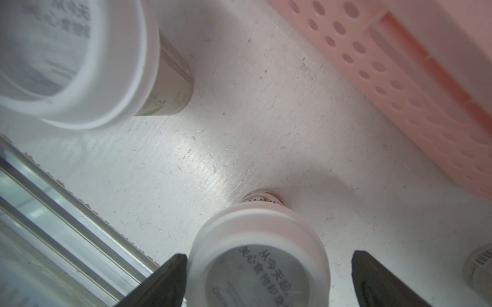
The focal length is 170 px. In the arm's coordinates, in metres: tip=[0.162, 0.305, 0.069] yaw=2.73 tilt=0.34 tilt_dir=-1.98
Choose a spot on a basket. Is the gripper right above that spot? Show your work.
Basket: pixel (399, 66)
Spot straight below the gripper: (266, 259)
Error right in the picture ≈ 0.060 m
Error up in the picture ≈ 0.094 m
Picture right, in the arm's axes = (cos(yaw), sin(yaw)) = (cos(2.73), sin(2.73)) = (-0.916, 0.400)
Picture up, in the arm's axes = (-sin(yaw), cos(yaw)) = (-0.400, -0.916)
Move = error right * picture right + error up * picture up = 0.060 * (-0.916, 0.400) + 0.094 * (-0.400, -0.916) = (-0.093, -0.062) m
New position = tip + move = (0.162, 0.305) + (-0.093, -0.062) = (0.069, 0.243) m
Distance to move = sqrt((-0.093)^2 + (-0.062)^2) = 0.112 m
Lined up (within 0.02 m)? 0.112 >= 0.02, so no
